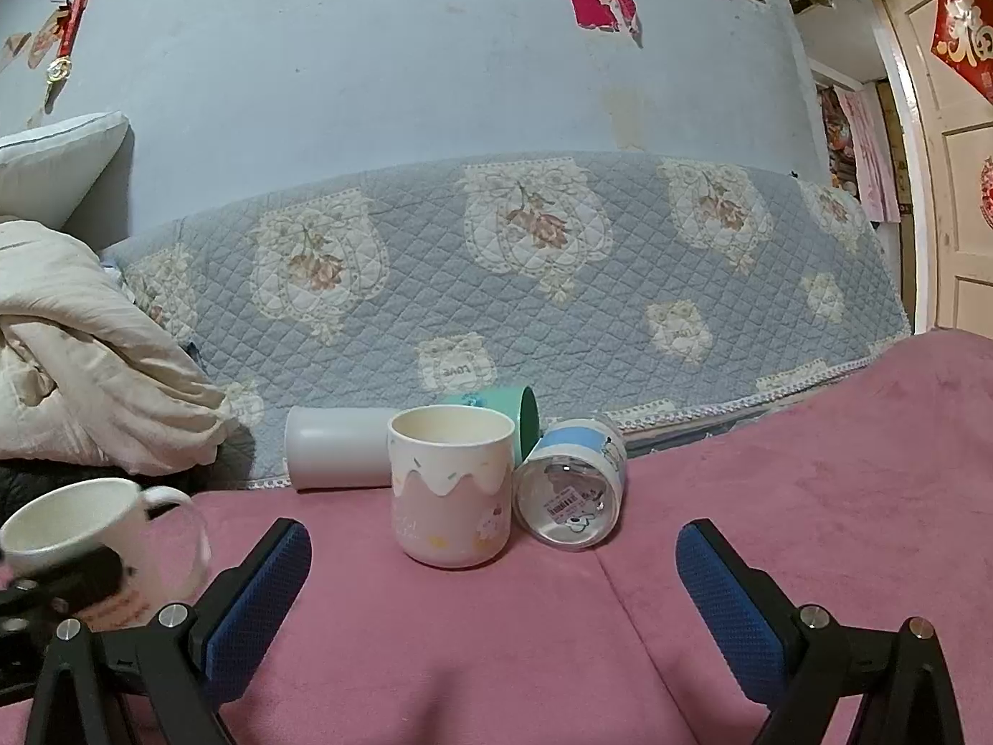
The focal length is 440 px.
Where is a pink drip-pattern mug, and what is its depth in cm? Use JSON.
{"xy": [452, 455], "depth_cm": 24.8}
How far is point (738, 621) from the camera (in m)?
0.071
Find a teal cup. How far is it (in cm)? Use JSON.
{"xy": [512, 400], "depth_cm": 37.6}
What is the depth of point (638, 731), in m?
0.141
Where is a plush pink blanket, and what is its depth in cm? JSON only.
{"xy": [548, 695], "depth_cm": 16.9}
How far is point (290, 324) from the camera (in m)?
0.513
